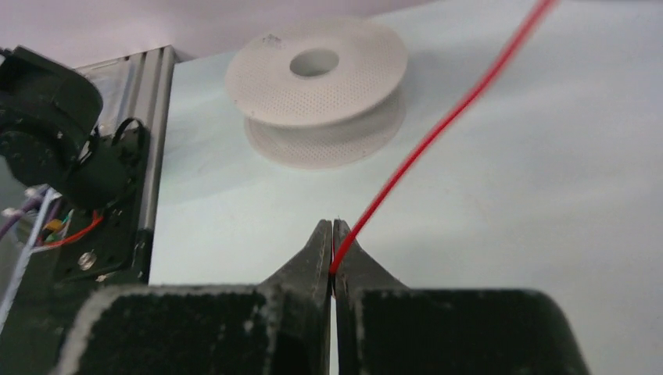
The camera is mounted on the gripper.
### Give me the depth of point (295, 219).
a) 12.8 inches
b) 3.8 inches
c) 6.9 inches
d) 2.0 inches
a)

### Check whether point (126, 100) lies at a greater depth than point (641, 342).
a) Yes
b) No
a)

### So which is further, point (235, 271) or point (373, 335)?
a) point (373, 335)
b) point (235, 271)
b)

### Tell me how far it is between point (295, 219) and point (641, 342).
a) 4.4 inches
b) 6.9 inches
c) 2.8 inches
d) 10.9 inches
d)

